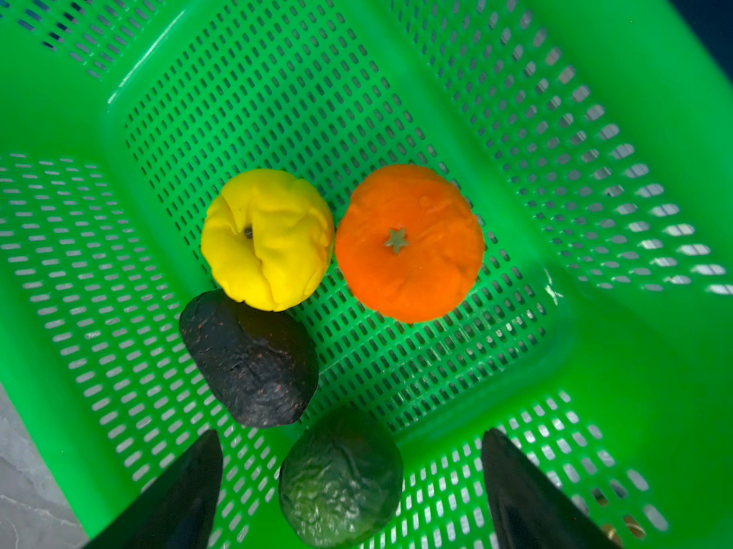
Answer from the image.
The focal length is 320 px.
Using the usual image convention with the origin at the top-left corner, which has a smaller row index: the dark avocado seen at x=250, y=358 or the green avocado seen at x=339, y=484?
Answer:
the dark avocado
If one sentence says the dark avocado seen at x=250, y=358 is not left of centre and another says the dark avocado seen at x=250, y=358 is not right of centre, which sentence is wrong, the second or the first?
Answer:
the first
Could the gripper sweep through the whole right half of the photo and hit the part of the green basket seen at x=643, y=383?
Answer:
yes
